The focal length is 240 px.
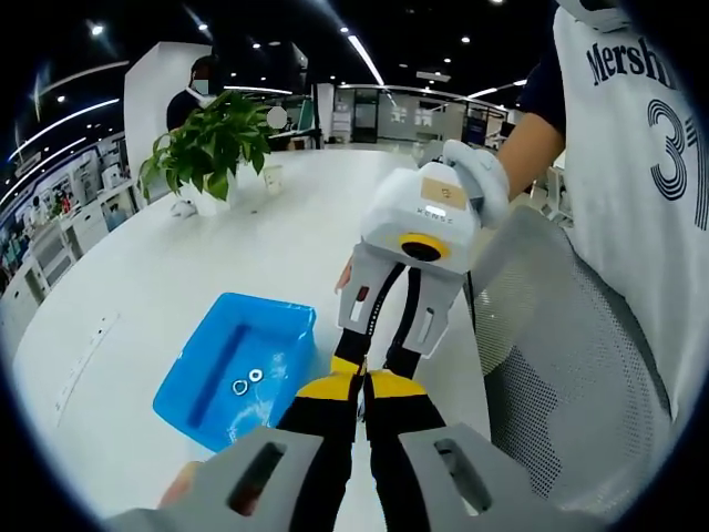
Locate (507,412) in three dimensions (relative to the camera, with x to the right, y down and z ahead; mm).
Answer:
(181, 175, 199)

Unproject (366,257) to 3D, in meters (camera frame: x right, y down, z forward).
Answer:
(0.006, -0.007, 0.174)

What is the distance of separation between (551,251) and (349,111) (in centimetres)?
629.1

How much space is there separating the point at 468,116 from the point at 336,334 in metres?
6.188

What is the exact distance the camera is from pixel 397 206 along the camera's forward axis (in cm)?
11.2

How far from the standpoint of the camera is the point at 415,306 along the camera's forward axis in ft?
0.536

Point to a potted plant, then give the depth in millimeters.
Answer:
(207, 142), 373 millimeters

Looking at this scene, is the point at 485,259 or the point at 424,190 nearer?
the point at 424,190

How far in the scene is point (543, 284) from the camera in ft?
0.759

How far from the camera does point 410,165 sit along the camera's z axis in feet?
3.644

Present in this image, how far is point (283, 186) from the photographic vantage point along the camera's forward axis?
762mm

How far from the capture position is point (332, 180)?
2.690ft

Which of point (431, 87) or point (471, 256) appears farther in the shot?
point (431, 87)

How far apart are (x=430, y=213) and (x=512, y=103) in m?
7.091

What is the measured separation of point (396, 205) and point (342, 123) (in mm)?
6367

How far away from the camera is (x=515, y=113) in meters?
4.146

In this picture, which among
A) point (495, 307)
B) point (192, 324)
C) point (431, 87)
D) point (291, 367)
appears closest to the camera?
point (291, 367)

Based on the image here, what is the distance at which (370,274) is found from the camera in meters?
0.172
